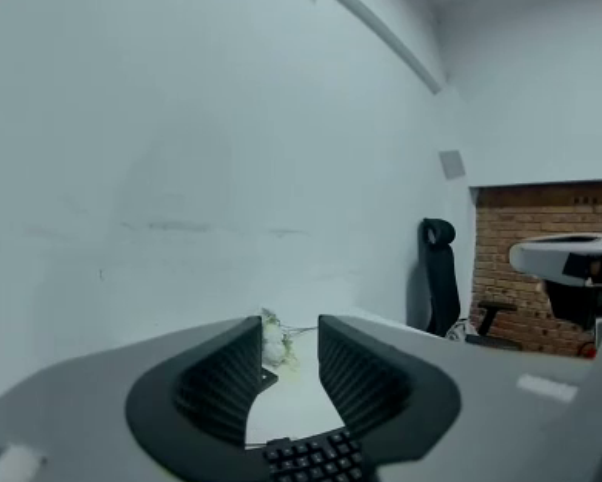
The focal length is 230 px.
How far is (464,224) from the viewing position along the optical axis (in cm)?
146.9

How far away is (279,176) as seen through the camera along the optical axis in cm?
65.0

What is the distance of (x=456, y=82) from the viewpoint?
1.394m

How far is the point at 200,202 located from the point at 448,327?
142.9 centimetres

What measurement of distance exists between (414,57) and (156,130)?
1511mm

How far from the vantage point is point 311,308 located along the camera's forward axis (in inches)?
30.53

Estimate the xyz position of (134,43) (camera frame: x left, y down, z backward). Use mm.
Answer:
(394, -446, -353)

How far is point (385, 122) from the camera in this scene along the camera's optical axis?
979 mm

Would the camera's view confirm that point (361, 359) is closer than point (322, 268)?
Yes

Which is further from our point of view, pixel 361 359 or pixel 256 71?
pixel 256 71

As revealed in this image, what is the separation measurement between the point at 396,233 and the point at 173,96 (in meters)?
1.047

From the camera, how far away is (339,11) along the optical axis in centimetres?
74.1

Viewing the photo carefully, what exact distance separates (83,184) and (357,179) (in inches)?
33.48

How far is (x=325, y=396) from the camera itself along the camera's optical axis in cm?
41.1

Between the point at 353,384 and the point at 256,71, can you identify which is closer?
the point at 353,384

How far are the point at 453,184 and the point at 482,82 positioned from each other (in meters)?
0.854

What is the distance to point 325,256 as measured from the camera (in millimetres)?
795

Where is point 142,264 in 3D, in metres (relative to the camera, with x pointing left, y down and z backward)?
(0.347, 0.059, -0.457)

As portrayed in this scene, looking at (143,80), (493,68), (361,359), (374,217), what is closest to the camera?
(361,359)

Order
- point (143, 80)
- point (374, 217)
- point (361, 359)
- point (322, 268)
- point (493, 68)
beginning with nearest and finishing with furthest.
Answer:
1. point (361, 359)
2. point (143, 80)
3. point (322, 268)
4. point (374, 217)
5. point (493, 68)

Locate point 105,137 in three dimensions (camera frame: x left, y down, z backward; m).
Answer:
(0.414, -0.203, -0.370)

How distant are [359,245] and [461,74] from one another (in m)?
1.757

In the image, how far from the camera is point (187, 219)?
0.509m
